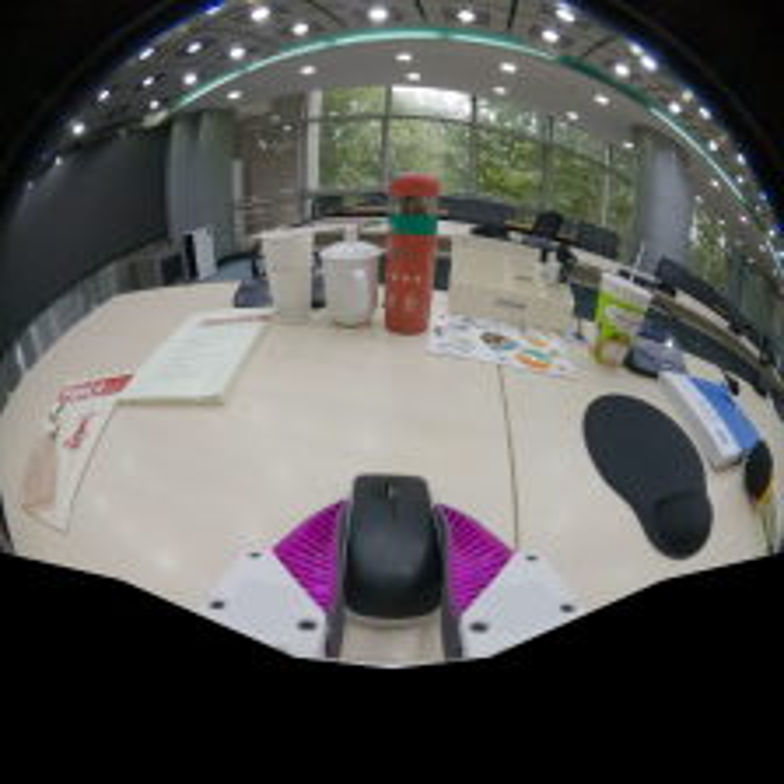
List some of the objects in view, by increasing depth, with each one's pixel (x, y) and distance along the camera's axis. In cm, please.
1. green paper cup: [621, 306], 31.0 cm
2. red bottle: [414, 197], 31.8 cm
3. white paper notepad: [201, 358], 34.4 cm
4. white ceramic mug: [348, 267], 37.5 cm
5. colorful sticker sheet: [491, 341], 42.1 cm
6. beige storage box: [491, 278], 48.0 cm

